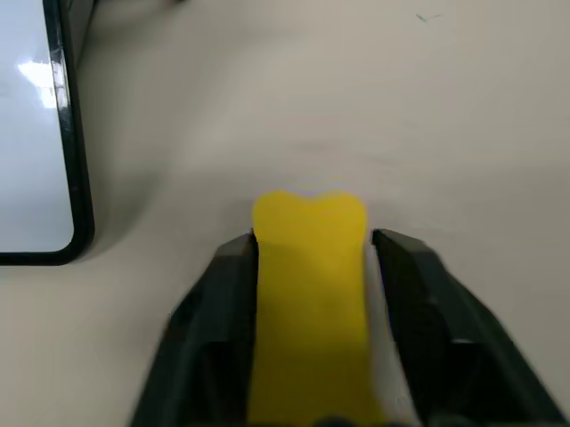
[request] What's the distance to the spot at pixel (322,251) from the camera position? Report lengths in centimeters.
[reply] around 9.8 centimeters
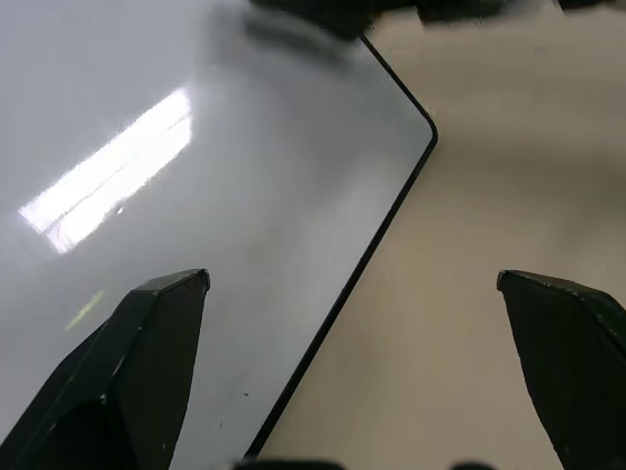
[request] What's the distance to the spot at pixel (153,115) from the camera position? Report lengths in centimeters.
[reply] around 18.3 centimeters
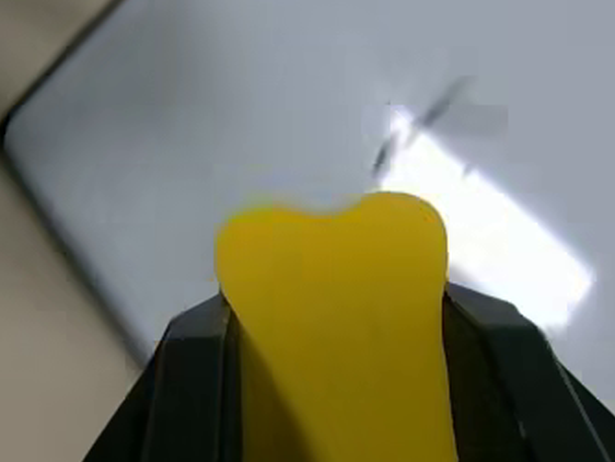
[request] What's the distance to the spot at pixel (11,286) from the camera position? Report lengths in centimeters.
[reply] around 20.9 centimeters
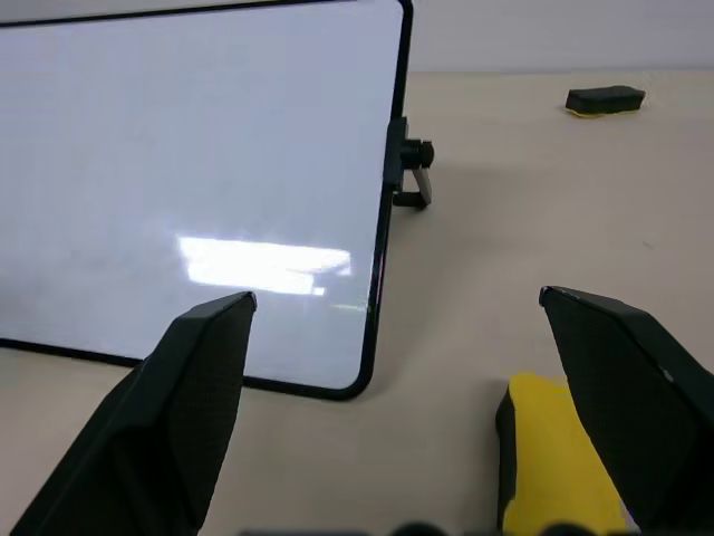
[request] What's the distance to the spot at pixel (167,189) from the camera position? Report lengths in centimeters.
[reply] around 22.6 centimeters
